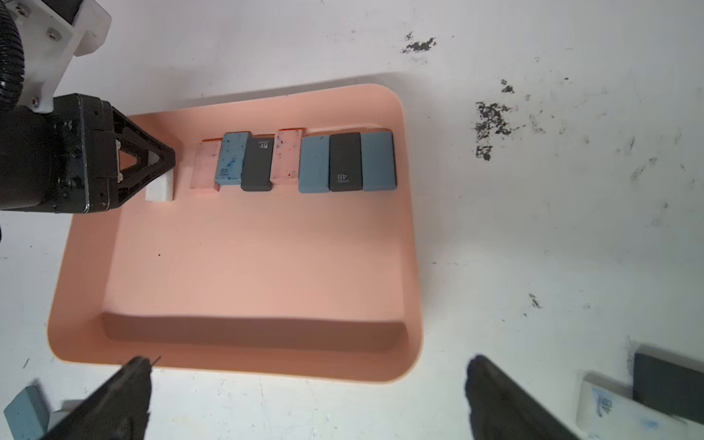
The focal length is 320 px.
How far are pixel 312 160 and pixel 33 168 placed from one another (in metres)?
0.179

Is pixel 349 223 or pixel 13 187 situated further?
pixel 349 223

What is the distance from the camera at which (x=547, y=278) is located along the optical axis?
0.236 meters

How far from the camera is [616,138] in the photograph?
0.827 feet

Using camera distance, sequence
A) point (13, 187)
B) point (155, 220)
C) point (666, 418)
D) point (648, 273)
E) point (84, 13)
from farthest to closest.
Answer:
1. point (155, 220)
2. point (648, 273)
3. point (666, 418)
4. point (84, 13)
5. point (13, 187)

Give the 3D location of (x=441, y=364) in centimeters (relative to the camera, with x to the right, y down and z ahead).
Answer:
(5.7, 8.8, 23.0)

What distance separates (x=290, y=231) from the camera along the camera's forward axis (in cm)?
25.6

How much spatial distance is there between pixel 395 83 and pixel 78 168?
0.243 m

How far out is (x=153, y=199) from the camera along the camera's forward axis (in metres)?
0.270

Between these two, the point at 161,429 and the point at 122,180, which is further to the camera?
the point at 161,429

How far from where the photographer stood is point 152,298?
0.255m

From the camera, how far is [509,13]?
0.284 metres

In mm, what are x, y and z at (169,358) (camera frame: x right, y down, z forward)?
(-131, 92, 219)

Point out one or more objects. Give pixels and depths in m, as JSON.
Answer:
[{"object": "white eraser", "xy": [160, 193], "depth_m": 0.268}, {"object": "salmon-pink storage box", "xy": [250, 265], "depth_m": 0.253}]

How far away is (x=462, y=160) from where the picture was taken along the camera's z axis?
0.259 metres

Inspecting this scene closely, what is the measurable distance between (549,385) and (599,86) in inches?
8.01

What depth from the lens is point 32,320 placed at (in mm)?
262

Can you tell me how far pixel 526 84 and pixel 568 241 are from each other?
11.7 centimetres
